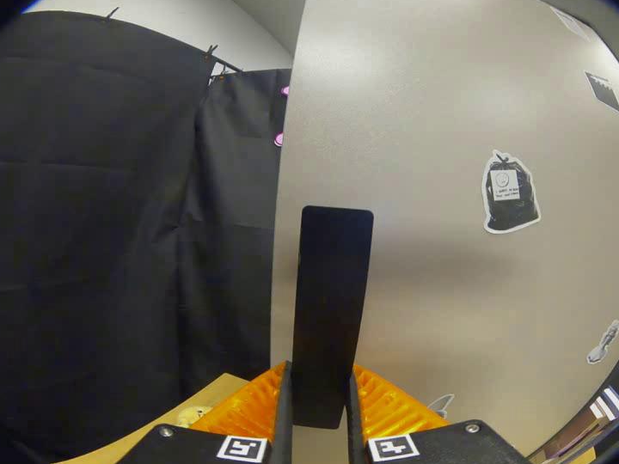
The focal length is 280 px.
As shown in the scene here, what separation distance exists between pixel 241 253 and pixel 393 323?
85.0cm

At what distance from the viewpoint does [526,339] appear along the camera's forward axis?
0.138 m

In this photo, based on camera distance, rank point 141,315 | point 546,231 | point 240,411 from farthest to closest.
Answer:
1. point 141,315
2. point 546,231
3. point 240,411

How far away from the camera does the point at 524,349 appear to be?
138 millimetres

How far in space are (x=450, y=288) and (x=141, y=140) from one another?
100.0cm

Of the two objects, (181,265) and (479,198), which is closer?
(479,198)

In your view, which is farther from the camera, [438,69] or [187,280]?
[187,280]

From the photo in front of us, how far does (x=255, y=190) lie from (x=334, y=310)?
0.919m

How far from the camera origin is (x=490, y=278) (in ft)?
0.474

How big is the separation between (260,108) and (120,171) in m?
0.634

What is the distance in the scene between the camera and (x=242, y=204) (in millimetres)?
973

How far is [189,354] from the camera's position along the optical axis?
89.1 cm

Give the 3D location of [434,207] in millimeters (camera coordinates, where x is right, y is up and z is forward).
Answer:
(72, 17, 152)

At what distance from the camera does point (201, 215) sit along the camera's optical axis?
3.213 feet

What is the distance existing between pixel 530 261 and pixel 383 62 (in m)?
0.178

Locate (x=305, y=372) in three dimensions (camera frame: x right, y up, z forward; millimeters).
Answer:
(-3, -78, 122)

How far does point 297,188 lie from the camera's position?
0.167 m

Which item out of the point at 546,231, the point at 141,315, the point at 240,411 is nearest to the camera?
the point at 240,411

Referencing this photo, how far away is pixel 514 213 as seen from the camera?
0.457 feet

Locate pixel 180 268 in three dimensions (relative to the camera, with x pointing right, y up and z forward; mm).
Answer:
(-470, -146, 939)

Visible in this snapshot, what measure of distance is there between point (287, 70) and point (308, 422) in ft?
4.688

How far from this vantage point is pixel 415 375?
0.155 m

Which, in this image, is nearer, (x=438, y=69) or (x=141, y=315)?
(x=438, y=69)
